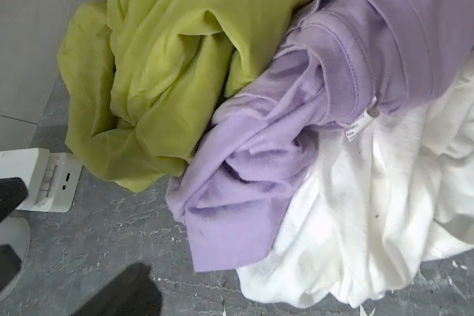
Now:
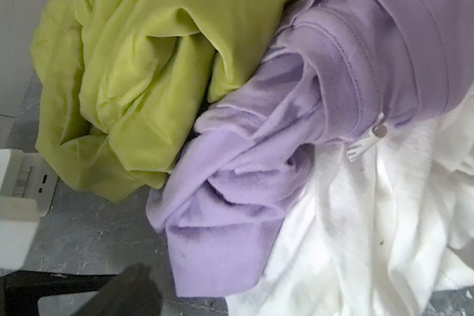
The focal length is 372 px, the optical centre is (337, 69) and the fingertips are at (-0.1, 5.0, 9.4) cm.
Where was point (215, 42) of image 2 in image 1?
[234, 40]
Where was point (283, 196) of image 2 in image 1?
[290, 173]
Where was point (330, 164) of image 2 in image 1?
[332, 147]
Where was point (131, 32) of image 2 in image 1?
[163, 32]
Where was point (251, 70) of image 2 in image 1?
[263, 65]
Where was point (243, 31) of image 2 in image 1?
[259, 31]
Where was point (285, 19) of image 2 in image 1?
[293, 22]
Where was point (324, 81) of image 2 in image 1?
[327, 69]
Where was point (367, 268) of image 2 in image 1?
[364, 235]
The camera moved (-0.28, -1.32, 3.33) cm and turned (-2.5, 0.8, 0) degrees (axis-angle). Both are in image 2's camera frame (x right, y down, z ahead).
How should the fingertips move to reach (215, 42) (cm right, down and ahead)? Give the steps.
Same point in image 1: (234, 40)
Lens distortion: small, but non-square pixels can throw off triangulation
Depth ~ 18.4 cm
Right of the camera ~ -6.1 cm
Down from the camera ~ -1.2 cm
From the fingertips = (right, down, depth) - fingertips = (-6.1, -1.2, 18.4) - (-0.1, 5.0, 9.4) = (-6.0, -6.2, 9.0) cm
Is that point where the fingertips would close? no
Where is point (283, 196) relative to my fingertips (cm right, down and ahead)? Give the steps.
Same point in image 1: (290, 173)
Lens distortion: small
Without the rotation = (290, 173) rotated by (2.5, -0.8, 0) degrees = (285, 156)
Disparity in y = 156 - 196 = -40 px
Pixels from centre = 156 - 69 = 87 px
Depth = (focal length * move down - pixels from centre * move ahead) / disparity = (372 * (-1.32) - 87 * 3.33) / (-40) = (-491.04 - 289.71) / (-40) = -780.75 / (-40) = 19.5 cm
Right of the camera ~ -2.9 cm
Down from the camera ~ 6.2 cm
From the fingertips = (right, down, depth) - fingertips = (-2.9, 6.2, 19.5) - (-0.1, 5.0, 9.4) = (-2.8, 1.2, 10.1) cm
Is that point where the fingertips would close? no
